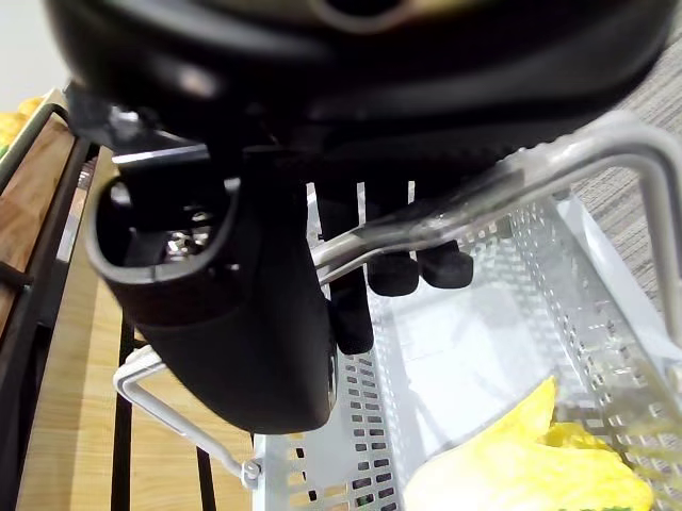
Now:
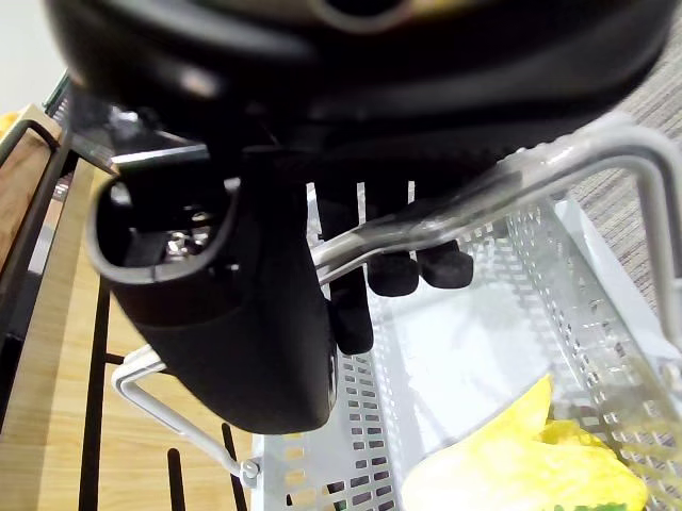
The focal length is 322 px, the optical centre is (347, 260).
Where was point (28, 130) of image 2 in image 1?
[52, 114]
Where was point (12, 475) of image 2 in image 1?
[45, 461]
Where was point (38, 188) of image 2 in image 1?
[64, 173]
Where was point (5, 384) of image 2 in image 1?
[38, 369]
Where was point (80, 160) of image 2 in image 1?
[103, 146]
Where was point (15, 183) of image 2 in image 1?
[41, 168]
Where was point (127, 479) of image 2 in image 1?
[158, 464]
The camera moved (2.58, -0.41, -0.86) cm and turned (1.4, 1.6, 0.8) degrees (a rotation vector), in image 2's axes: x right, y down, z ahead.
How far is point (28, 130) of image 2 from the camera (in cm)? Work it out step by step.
In image 1: (52, 114)
Lens distortion: small
Without the rotation = (52, 114) rotated by (-1.4, -1.6, -0.8) degrees = (36, 124)
Parallax in x = 36 - 28 = 8 px, too small to triangulate
Estimated depth ≈ 54.2 cm
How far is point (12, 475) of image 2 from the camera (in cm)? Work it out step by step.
In image 1: (45, 461)
Lens distortion: too large to triangulate
Estimated depth ≈ 24.9 cm
